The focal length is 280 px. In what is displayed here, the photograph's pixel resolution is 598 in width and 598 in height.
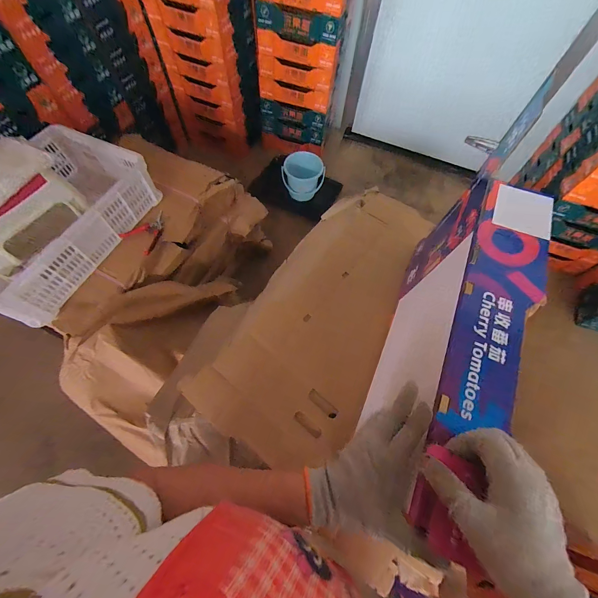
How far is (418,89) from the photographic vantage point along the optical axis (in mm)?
1584

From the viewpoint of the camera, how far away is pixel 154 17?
1.292 m

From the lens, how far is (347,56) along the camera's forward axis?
1518mm

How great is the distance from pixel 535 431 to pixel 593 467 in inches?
10.99

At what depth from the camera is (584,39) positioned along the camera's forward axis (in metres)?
1.158

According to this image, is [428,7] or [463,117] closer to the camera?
[428,7]

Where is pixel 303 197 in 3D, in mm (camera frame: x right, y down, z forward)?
(28, -598, 1631)

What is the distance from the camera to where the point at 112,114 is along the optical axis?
1.343m

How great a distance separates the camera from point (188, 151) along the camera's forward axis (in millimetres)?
1713

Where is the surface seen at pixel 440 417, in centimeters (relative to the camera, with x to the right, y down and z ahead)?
(15.1, 12.6, 29.6)

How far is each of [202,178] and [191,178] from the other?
4.0 cm

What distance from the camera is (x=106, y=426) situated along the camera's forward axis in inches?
29.62

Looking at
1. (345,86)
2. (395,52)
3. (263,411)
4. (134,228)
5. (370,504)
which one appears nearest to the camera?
(370,504)

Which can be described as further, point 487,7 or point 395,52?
point 395,52

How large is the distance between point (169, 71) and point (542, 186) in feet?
6.581

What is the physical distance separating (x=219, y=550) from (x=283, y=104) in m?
1.872

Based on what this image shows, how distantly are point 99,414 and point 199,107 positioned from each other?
164.7 cm

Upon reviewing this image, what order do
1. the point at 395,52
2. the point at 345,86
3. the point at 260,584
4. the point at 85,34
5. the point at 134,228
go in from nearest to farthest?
the point at 260,584 → the point at 134,228 → the point at 85,34 → the point at 395,52 → the point at 345,86

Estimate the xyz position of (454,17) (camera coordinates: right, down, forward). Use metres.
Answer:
(0.727, -1.315, 1.297)

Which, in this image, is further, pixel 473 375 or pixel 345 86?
pixel 345 86

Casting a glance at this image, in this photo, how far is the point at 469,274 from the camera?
0.370 metres

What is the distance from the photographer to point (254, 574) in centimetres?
17.1

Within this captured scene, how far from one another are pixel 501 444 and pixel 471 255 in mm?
253
